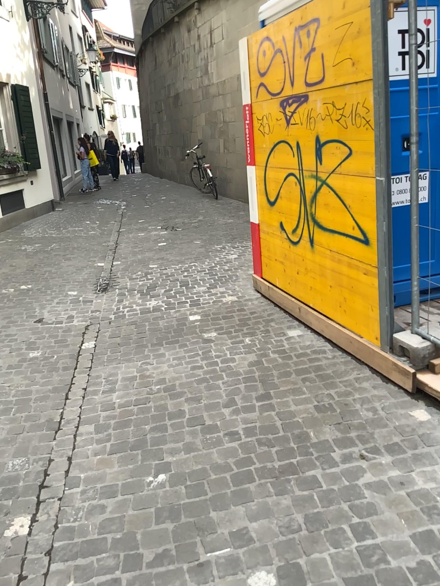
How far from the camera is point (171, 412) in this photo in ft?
9.81

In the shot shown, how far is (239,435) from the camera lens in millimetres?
2706

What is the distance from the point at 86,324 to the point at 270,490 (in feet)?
8.49

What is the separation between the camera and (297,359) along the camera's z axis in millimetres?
3452

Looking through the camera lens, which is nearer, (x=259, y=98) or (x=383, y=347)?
(x=383, y=347)

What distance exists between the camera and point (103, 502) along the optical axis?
2325mm

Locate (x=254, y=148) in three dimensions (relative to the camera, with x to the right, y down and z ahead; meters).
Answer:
(0.29, -1.19, 4.37)

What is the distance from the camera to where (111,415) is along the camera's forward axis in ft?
9.93

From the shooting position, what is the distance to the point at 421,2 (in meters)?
3.27

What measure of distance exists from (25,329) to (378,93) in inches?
127

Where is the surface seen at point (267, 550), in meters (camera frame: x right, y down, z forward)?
(0.17, 0.94, 1.98)

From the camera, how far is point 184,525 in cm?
215

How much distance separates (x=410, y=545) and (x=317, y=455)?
2.04 ft

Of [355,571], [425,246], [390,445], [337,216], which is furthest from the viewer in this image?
[425,246]

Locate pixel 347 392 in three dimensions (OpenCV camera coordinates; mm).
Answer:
(711, 553, 2979)

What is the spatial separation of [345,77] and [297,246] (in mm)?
1364

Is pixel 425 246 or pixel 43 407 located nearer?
pixel 43 407

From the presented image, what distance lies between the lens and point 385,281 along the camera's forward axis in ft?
9.80

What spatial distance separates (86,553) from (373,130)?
234cm

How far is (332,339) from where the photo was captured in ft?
11.7

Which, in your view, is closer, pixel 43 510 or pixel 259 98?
pixel 43 510

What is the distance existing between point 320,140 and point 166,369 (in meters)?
1.78

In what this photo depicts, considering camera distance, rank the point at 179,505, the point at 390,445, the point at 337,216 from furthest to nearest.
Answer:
the point at 337,216 > the point at 390,445 > the point at 179,505
